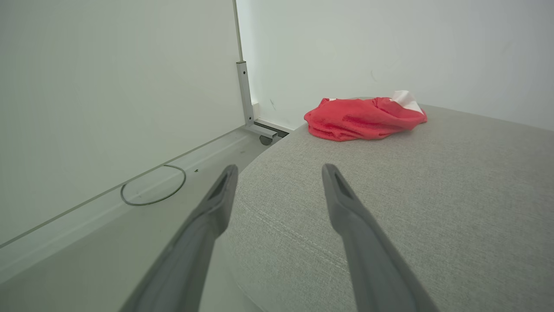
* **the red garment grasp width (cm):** 6
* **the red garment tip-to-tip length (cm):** 20
